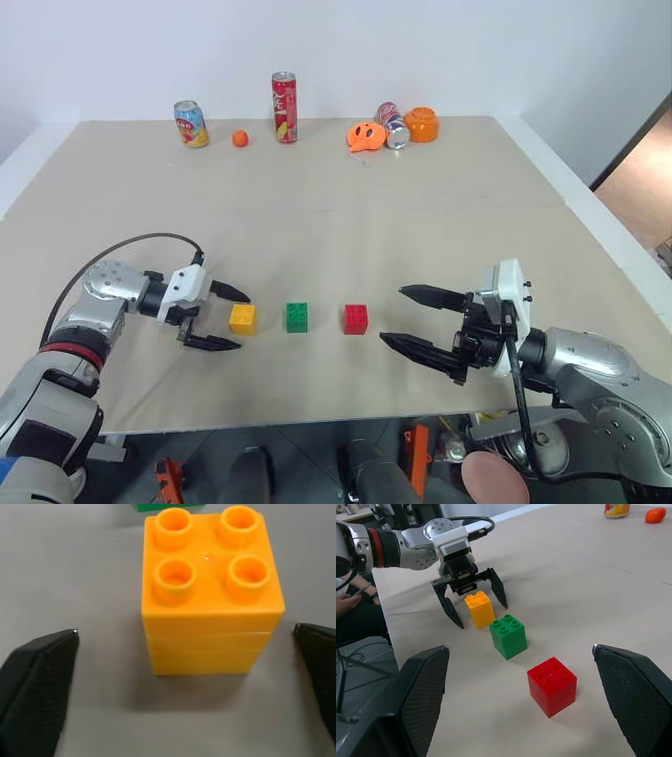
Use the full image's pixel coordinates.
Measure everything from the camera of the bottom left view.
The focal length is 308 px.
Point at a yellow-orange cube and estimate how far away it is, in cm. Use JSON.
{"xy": [209, 589], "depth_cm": 6.8}
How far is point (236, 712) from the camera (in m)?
0.087
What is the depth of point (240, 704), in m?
0.088
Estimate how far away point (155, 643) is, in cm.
7.5
